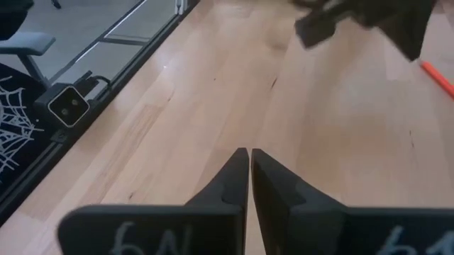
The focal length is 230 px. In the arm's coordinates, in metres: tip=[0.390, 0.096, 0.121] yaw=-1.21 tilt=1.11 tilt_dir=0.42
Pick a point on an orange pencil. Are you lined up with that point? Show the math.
Orange pencil: pixel (440, 80)
Spot straight below the gripper: (256, 246)
Error right in the picture ≈ 0.250 m
Error up in the picture ≈ 0.181 m
Picture right, in the arm's axes = (cos(yaw), sin(yaw)) = (cos(-1.21), sin(-1.21)) = (0.353, -0.936)
Picture up, in the arm's axes = (-sin(yaw), cos(yaw)) = (0.936, 0.353)
Move = error right * picture right + error up * picture up = 0.250 * (0.353, -0.936) + 0.181 * (0.936, 0.353) = (0.258, -0.170) m
New position = tip + move = (0.390, 0.096) + (0.258, -0.170) = (0.648, -0.074) m
Distance to move = sqrt(0.258^2 + (-0.170)^2) = 0.309 m
Lined up (within 0.02 m)? 0.309 >= 0.02, so no
